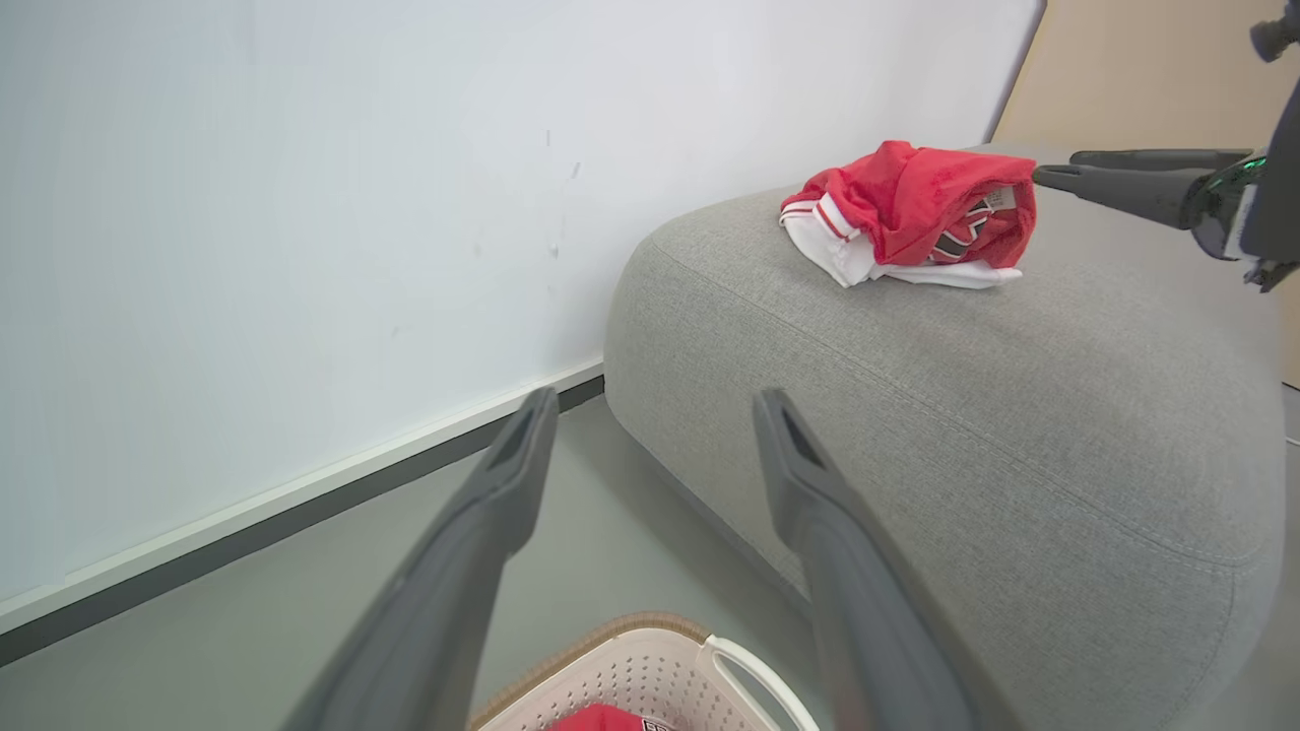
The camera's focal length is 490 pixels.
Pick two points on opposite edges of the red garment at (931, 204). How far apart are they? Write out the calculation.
Actual size ≈ 18.9 cm
Edges: (794, 195), (1035, 212)
Size in the image = √((1035 - 794)² + (212 - 195)²) = 242 px
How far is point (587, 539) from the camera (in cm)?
58.3
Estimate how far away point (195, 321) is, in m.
0.389
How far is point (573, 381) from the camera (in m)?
0.713
